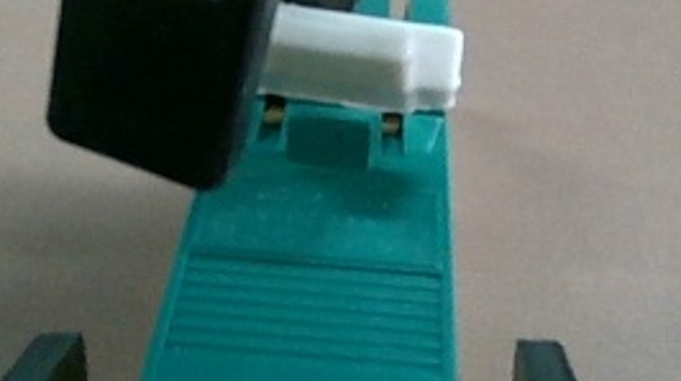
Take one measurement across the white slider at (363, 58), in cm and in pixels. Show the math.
Real size ≈ 1.4 cm
Endpoints: (357, 107), (370, 16)
Size in pixels = √((370 - 357)² + (107 - 16)²) = 92 px
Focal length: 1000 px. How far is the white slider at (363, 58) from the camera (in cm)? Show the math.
Distance from the camera = focal length × real size / size in pixels = 1000 × 1.4 / 92 = 15.2 cm
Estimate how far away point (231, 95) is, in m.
0.114
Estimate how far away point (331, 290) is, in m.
0.146
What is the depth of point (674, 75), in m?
0.268
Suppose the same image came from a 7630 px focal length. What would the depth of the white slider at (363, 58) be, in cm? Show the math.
Distance from the camera = focal length × real size / size in pixels = 7630 × 1.4 / 92 = 116.1 cm
